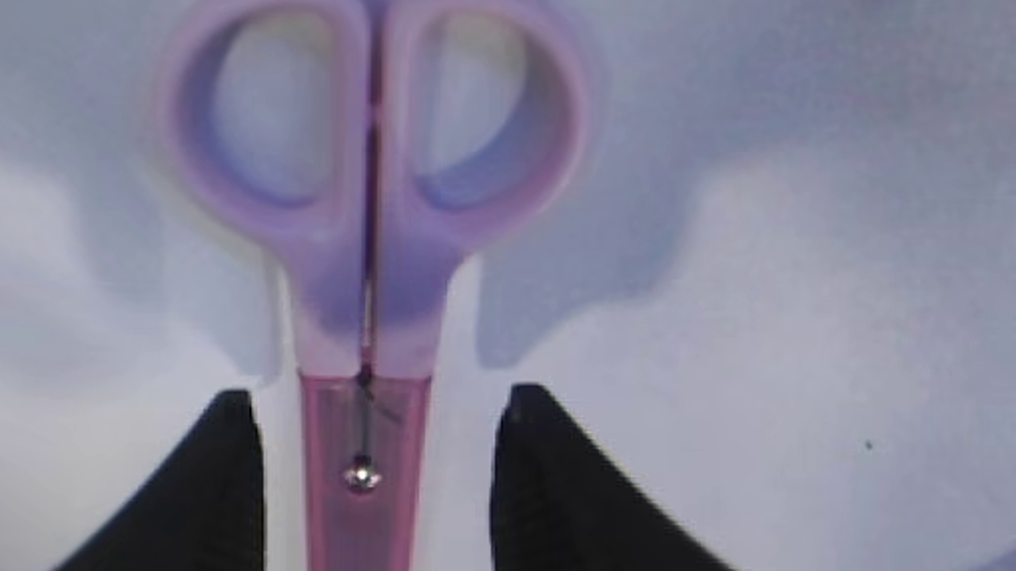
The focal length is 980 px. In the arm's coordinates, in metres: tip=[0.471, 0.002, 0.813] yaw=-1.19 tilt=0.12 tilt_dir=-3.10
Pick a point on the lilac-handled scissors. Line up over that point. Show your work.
Lilac-handled scissors: pixel (376, 248)
Going straight down, the gripper lands at: (374, 342)
Error right in the image: about 0.000 m
Error up in the image: about 0.013 m
Image right, in the arm's axes = (cos(yaw), sin(yaw)) = (cos(-1.19), sin(-1.19)) = (0.372, -0.928)
Image up, in the arm's axes = (-sin(yaw), cos(yaw)) = (0.928, 0.372)
Move = error right * image right + error up * image up = 0.000 * (0.372, -0.928) + 0.013 * (0.928, 0.372) = (0.012, 0.005) m
New position = tip + move = (0.471, 0.002) + (0.012, 0.005) = (0.483, 0.007) m
Length of the move = sqrt(0.012^2 + 0.005^2) = 0.013 m
Lined up to begin with (within 0.02 m)? 0.013 < 0.02, so yes
